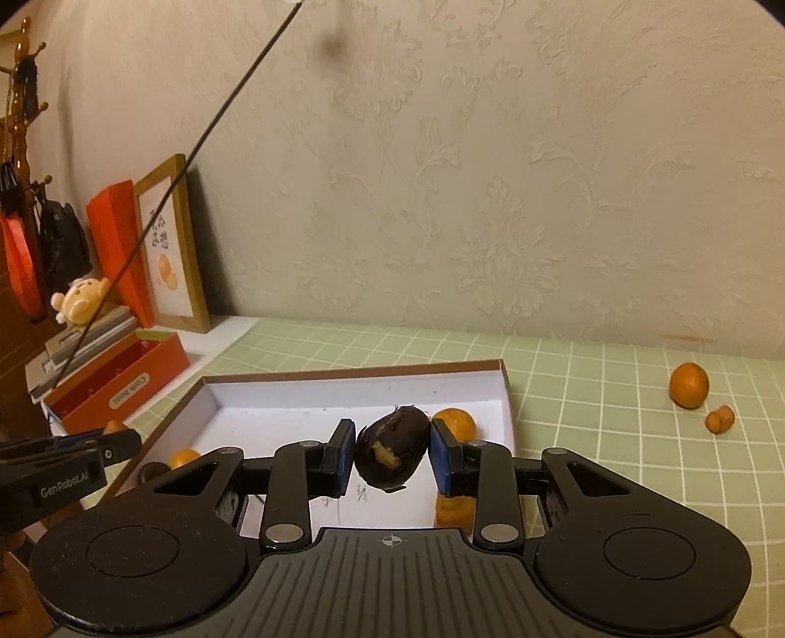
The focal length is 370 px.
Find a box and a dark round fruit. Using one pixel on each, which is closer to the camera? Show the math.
Box: pixel (104, 390), depth: about 38.5 cm
Dark round fruit: pixel (391, 448), depth: about 12.4 cm
Comparison: 12.4 < 38.5
Answer: dark round fruit
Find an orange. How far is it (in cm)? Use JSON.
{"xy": [688, 388], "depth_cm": 24.3}
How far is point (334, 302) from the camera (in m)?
0.57
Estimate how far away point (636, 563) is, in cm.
4.2
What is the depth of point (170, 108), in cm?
52.6
